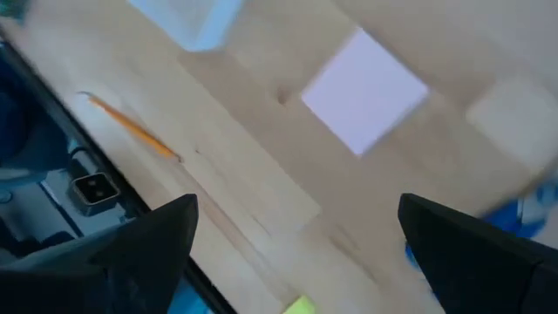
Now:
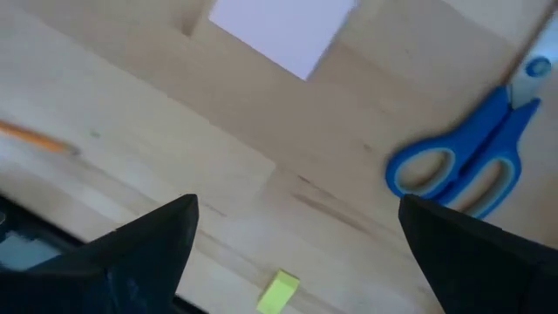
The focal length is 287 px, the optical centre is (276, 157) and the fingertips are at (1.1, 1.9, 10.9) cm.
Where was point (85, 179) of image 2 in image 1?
[180, 181]
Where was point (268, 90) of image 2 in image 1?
[330, 156]
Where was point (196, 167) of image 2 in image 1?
[261, 194]
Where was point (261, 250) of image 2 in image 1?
[294, 273]
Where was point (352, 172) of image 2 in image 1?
[380, 234]
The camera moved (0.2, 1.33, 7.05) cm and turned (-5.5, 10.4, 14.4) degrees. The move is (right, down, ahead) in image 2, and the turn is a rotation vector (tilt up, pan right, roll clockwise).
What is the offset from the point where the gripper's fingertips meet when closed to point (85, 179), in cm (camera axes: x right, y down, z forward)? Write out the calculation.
In image 1: (180, 181)
Lens distortion: small
Corrected for the turn = (180, 181) rotated by (5.5, -10.4, -14.4) degrees = (126, 186)
Disparity in x = 126 - 85 = 41 px
Pixels from centre = 126 - 276 = -150 px
Depth = (focal length × move right - pixels from centre × move ahead) / disparity = (287 × 0.2 - (-150) × 7.05) / 41 = (57.4 - (-1057.5)) / 41 = 1114.9 / 41 = 27.2 cm
Right of the camera ≈ -18.4 cm
Down from the camera ≈ 2.1 cm
From the fingertips = (right, down, depth) - fingertips = (-18.4, 2.1, 27.2) - (1.1, 1.9, 10.9) = (-19.5, 0.2, 16.3) cm
Between the fingers? no
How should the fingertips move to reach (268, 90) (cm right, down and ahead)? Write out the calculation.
In image 1: (330, 156)
Lens distortion: small
Corrected for the turn = (330, 156) rotated by (5.5, -10.4, -14.4) degrees = (273, 122)
Disparity in y = 122 - 90 = 32 px
Pixels from centre = 122 - 157 = -35 px
Depth = (focal length × move down - pixels from centre × move ahead) / disparity = (287 × 1.33 - (-35) × 7.05) / 32 = (381.71 - (-246.75)) / 32 = 628.46 / 32 = 19.6 cm
Right of the camera = (x - centre x) × depth / focal length = (268 - 276) × 19.6 / 287 = -0.5 cm
Down from the camera = (y - centre y) × depth / focal length = (90 - 157) × 19.6 / 287 = -4.6 cm
From the fingertips = (right, down, depth) - fingertips = (-0.5, -4.6, 19.6) - (1.1, 1.9, 10.9) = (-1.6, -6.5, 8.7) cm
Between the fingers? no
